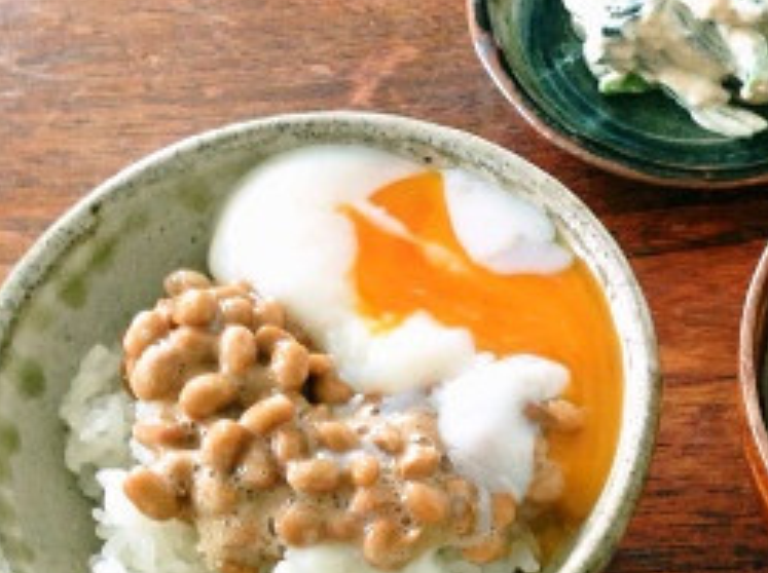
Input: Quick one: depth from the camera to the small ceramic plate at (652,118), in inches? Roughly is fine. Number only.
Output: 21
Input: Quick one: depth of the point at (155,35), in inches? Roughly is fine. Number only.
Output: 22
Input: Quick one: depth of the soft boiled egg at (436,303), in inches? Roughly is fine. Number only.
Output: 19
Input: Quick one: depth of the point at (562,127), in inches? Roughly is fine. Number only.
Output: 21
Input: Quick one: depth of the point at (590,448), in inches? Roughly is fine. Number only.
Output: 18
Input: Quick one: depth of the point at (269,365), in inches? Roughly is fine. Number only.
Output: 18
